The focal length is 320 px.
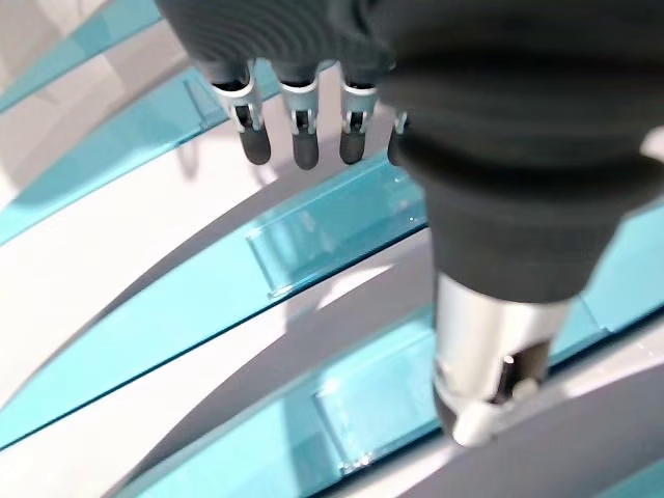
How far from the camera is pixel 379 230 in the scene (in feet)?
0.575

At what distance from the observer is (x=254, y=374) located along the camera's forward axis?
0.172 metres

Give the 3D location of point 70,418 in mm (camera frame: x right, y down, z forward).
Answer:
(-144, 80, 179)

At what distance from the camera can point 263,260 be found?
17.6 cm

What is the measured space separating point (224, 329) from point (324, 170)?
0.114 metres

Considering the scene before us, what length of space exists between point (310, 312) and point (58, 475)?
162 mm

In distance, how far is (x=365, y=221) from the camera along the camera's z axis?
0.175 m

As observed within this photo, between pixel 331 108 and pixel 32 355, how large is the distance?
24.9cm

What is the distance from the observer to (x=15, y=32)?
31.8 centimetres

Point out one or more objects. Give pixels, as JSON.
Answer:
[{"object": "clear blue drawer handle", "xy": [332, 232]}]

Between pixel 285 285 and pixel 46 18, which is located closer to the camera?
pixel 285 285

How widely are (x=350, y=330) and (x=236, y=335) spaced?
0.208 ft

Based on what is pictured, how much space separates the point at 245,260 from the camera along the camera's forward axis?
0.178 meters

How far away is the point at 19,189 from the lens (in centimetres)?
25.3

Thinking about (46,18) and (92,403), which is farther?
(46,18)

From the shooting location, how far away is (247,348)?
6.88 inches

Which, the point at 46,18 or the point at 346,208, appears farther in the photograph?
the point at 46,18

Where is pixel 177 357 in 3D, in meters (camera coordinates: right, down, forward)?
(-0.083, 0.046, 0.178)
